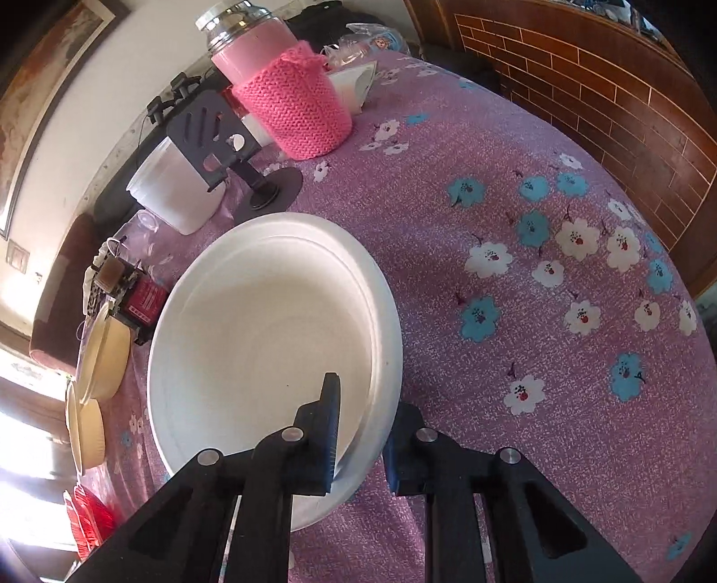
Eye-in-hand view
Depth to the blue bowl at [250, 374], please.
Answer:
can't see any blue bowl
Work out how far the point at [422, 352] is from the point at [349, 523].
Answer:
approx. 10.2 centimetres
